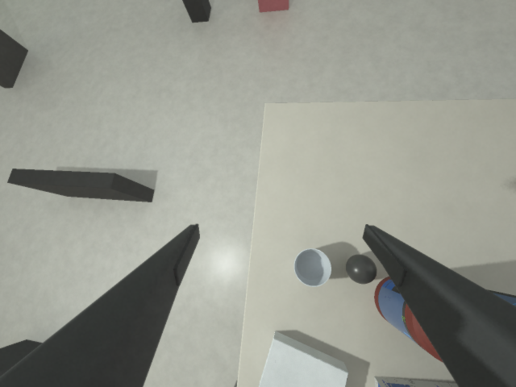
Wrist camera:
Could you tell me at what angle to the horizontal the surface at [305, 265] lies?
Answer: Approximately 0 degrees
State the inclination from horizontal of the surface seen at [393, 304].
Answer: Approximately 90 degrees
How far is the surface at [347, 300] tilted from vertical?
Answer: Approximately 90 degrees
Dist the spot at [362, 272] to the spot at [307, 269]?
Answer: Approximately 8 cm
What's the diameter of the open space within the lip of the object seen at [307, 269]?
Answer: Approximately 5 cm
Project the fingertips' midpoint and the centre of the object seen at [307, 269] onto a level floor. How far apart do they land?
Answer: Approximately 5 cm
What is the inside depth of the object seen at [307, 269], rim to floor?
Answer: Approximately 3 cm
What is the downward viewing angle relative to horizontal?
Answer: Approximately 73 degrees
